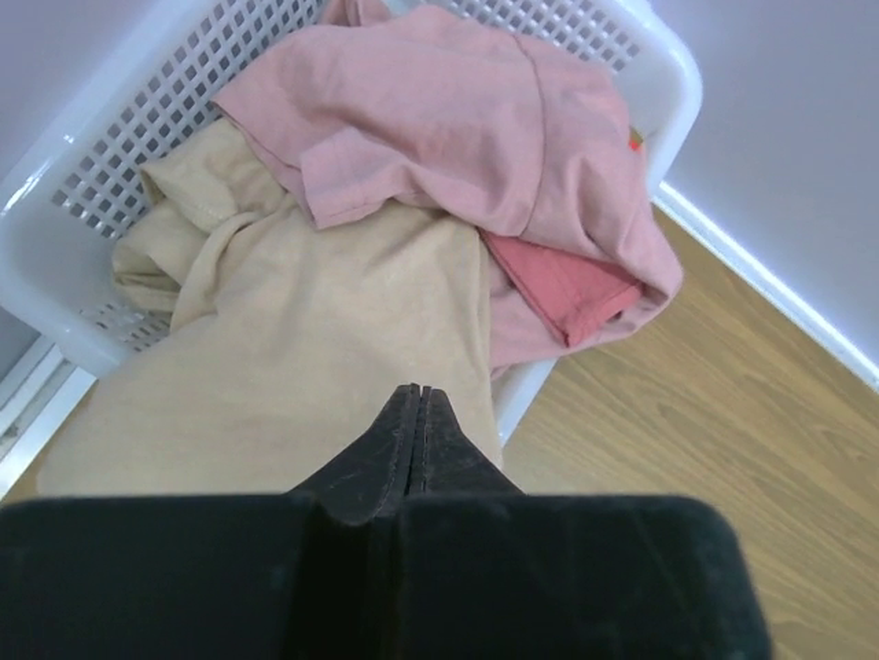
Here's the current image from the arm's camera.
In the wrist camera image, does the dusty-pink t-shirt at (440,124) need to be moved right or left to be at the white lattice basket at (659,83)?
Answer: right
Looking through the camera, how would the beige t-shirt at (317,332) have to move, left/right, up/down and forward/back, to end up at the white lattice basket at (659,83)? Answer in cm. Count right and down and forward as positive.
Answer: (+19.3, -16.0, +10.3)
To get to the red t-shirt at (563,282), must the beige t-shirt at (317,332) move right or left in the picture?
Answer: right
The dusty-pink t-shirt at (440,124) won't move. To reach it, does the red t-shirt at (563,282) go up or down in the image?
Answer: up
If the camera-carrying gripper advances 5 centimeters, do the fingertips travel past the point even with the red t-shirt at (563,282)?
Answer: Nope.
